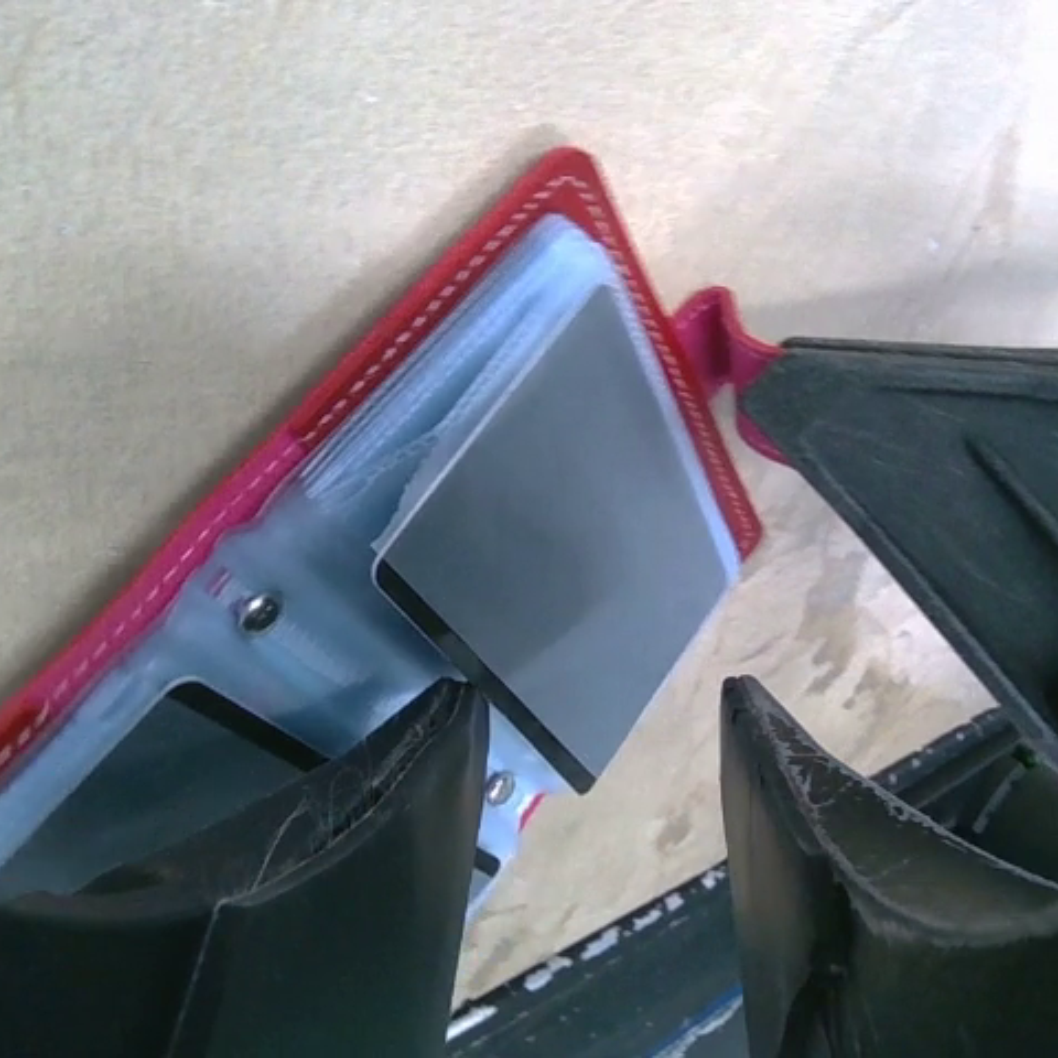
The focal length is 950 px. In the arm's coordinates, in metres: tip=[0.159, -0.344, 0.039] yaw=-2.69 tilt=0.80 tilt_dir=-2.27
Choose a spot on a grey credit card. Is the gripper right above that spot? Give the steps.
Grey credit card: pixel (556, 556)
Spot straight below the gripper: (530, 646)
Offset right in the image: about 0.007 m
Offset up in the image: about 0.013 m
Image right, in the arm's axes = (cos(yaw), sin(yaw)) = (cos(-2.69), sin(-2.69)) = (-0.900, -0.436)
Image up, in the arm's axes = (-sin(yaw), cos(yaw)) = (0.436, -0.900)
Move = offset right * image right + offset up * image up = 0.007 * (-0.900, -0.436) + 0.013 * (0.436, -0.900) = (-0.001, -0.015) m
Target = tip + move = (0.159, -0.344) + (-0.001, -0.015) = (0.158, -0.359) m
Length of the move = sqrt((-0.001)^2 + (-0.015)^2) = 0.015 m
Lined up (within 0.02 m)? 0.015 < 0.02, so yes
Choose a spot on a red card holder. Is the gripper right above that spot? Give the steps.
Red card holder: pixel (563, 186)
Spot straight below the gripper: (530, 646)
Offset right in the image: about 0.016 m
Offset up in the image: about 0.070 m
Image right, in the arm's axes = (cos(yaw), sin(yaw)) = (cos(-2.69), sin(-2.69)) = (-0.900, -0.436)
Image up, in the arm's axes = (-sin(yaw), cos(yaw)) = (0.436, -0.900)
Move = offset right * image right + offset up * image up = 0.016 * (-0.900, -0.436) + 0.070 * (0.436, -0.900) = (0.016, -0.070) m
Target = tip + move = (0.159, -0.344) + (0.016, -0.070) = (0.175, -0.414) m
Length of the move = sqrt(0.016^2 + (-0.070)^2) = 0.072 m
Lined up (within 0.02 m)? 0.072 >= 0.02, so no
